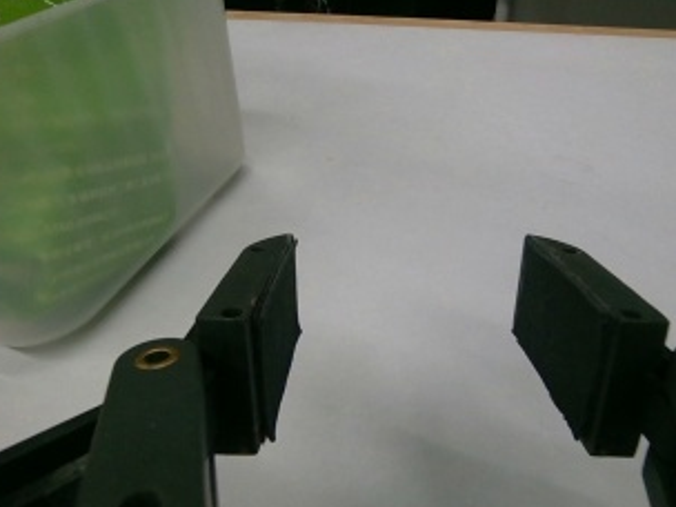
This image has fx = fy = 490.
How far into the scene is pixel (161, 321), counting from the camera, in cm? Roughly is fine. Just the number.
17
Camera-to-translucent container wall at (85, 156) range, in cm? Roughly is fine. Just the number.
15
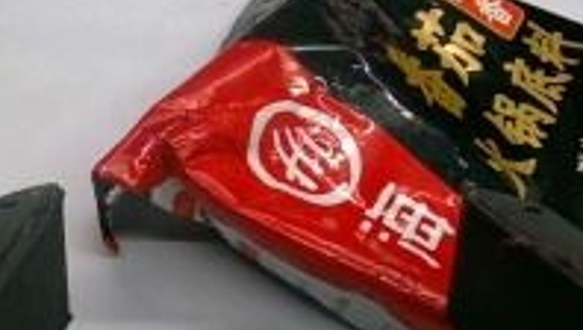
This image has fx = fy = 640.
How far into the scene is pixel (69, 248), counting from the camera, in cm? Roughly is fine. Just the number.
14
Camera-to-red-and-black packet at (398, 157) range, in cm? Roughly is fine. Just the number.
15
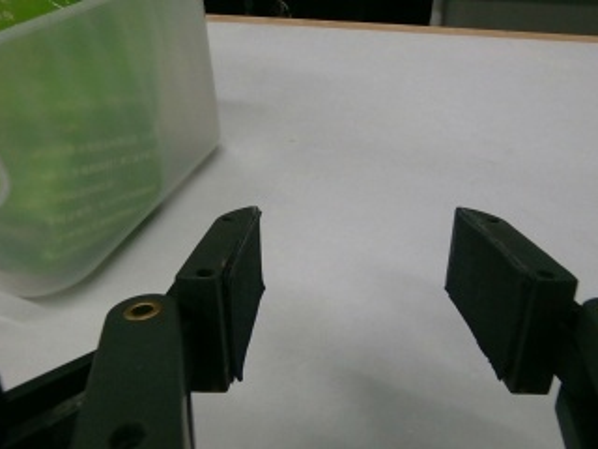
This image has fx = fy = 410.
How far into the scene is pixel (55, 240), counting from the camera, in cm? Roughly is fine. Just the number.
14
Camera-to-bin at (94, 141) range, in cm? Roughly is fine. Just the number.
15
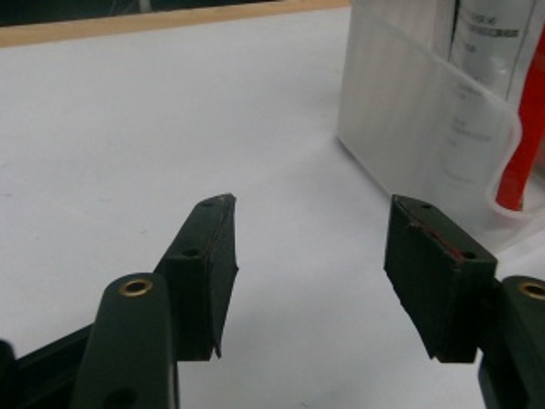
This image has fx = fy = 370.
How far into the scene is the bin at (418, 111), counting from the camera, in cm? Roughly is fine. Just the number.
17
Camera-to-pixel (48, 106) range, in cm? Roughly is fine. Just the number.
26
